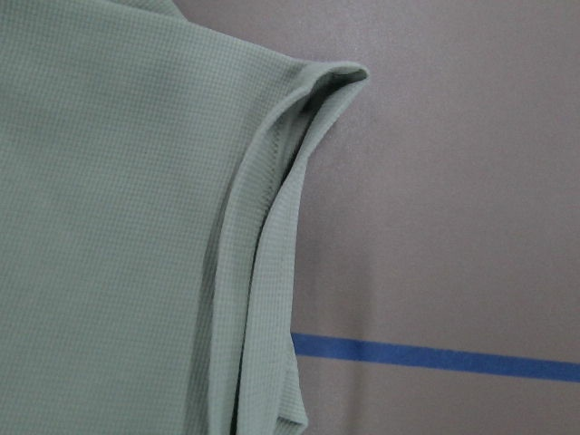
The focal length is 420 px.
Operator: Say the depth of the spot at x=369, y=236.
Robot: 8.2 in
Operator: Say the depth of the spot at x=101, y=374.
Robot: 6.9 in
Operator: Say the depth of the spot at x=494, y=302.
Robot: 8.6 in
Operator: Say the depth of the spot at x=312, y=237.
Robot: 7.9 in
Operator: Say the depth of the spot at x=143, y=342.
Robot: 7.1 in
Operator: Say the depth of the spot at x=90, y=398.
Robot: 6.8 in
